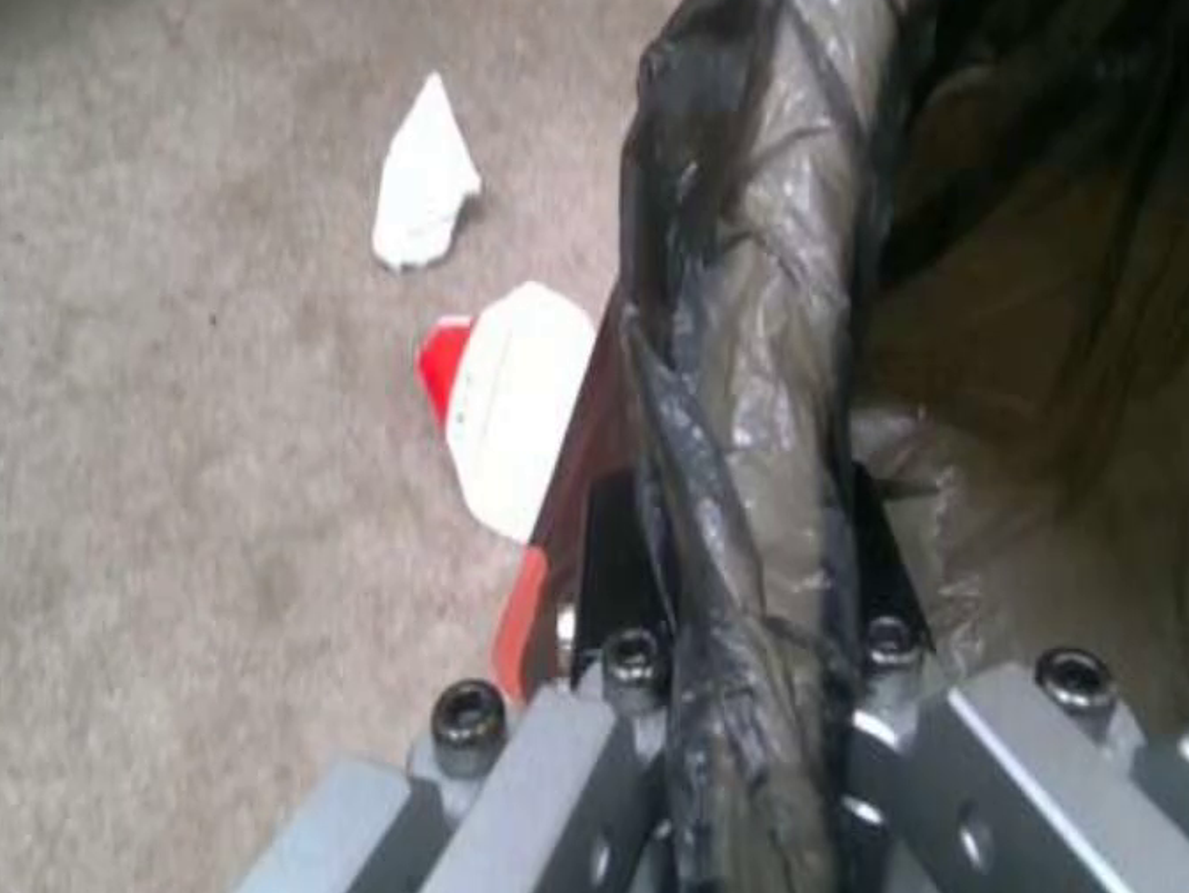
What's the range from the camera to the white paper scrap? A rough figure will do.
Answer: about 24 in
For this image, determine the depth of the red-and-white packet. A rough figure will do.
Answer: about 20 in
2 in wide hole, the white paper scrap pass or not
Answer: no
